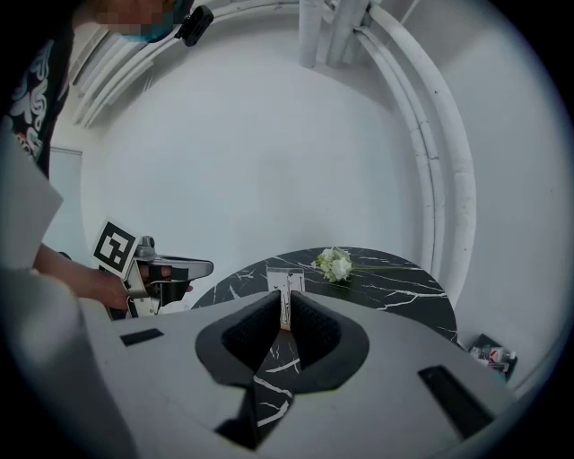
Input: Roughly how far is the spot at pixel (304, 214) from the spot at pixel (243, 160) in the actual scene?
Output: 0.461 m.
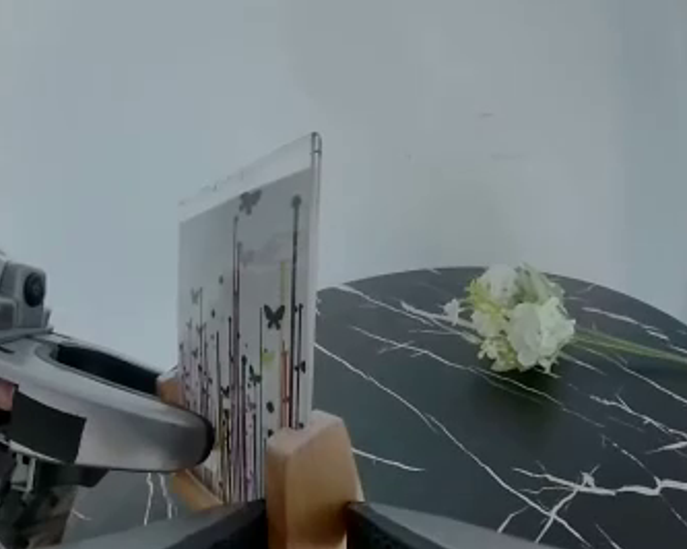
Input: Roughly how far is the spot at pixel (452, 137) from the spot at pixel (281, 275) in the actual scene?
Output: 0.573 m.
